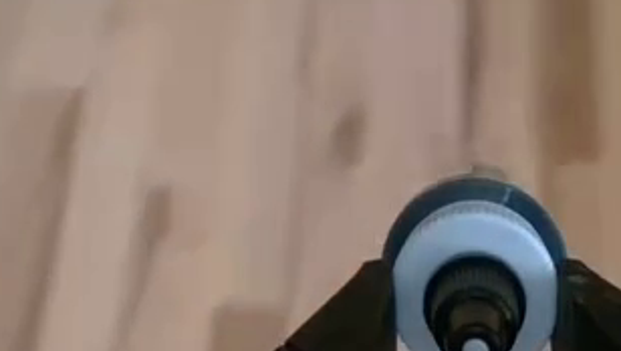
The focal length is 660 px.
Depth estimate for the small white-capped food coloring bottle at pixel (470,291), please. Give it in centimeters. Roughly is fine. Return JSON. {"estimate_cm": 10}
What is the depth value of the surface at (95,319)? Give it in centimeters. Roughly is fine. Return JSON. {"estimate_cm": 38}
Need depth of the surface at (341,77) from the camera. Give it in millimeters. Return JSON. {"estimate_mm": 401}
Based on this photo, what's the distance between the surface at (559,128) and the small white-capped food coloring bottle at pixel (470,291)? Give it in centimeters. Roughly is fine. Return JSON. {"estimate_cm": 31}
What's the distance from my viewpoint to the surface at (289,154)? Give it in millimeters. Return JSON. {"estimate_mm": 391}
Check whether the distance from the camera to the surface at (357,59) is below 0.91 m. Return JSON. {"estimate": true}
